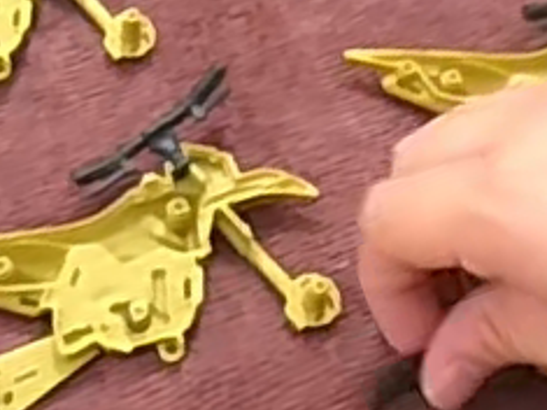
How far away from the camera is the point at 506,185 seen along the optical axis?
10.51 inches

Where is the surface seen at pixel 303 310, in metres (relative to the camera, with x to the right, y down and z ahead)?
(0.007, 0.027, 0.334)

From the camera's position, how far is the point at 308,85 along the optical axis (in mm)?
367

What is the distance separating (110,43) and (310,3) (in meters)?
0.062

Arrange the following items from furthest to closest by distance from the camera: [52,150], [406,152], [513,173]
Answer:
[52,150] > [406,152] > [513,173]

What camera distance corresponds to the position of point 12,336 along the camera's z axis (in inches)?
12.76

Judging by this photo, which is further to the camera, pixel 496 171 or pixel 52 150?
pixel 52 150

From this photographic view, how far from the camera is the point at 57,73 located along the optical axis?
358 millimetres

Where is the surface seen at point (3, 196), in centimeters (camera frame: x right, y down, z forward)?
(-7.1, -0.2, 33.9)

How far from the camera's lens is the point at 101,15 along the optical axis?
363 millimetres

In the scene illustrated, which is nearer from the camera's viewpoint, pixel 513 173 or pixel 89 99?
pixel 513 173

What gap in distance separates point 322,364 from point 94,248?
6.4 centimetres

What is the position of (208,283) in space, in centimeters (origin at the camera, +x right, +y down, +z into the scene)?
(-1.7, 2.0, 33.7)

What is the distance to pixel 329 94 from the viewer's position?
36.6cm

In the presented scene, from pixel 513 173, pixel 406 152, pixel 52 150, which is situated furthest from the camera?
pixel 52 150

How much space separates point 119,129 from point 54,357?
2.70 inches

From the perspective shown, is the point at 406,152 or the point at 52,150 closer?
the point at 406,152

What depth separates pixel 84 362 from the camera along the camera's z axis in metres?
0.322

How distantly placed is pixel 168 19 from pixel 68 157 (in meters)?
0.052

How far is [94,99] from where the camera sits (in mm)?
356

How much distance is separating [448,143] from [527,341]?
0.153 feet

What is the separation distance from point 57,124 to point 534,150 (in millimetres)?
139

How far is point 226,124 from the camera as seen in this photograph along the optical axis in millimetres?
354
